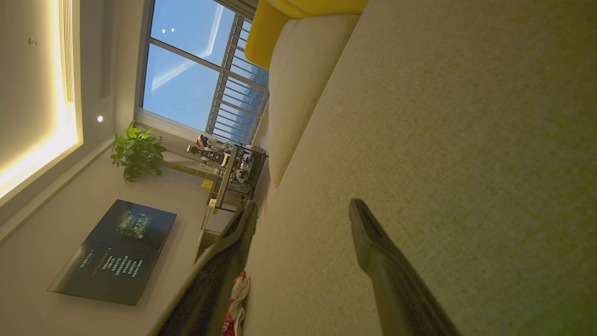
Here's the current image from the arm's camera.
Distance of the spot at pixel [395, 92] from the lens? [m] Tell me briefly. Close to 0.209 metres.
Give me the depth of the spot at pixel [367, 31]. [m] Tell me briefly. Around 0.308 metres.
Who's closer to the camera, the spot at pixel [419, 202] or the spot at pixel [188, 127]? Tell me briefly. The spot at pixel [419, 202], it seems.
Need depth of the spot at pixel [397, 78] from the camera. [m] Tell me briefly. 0.214 metres, roughly.
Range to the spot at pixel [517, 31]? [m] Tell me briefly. The depth is 0.125 metres.
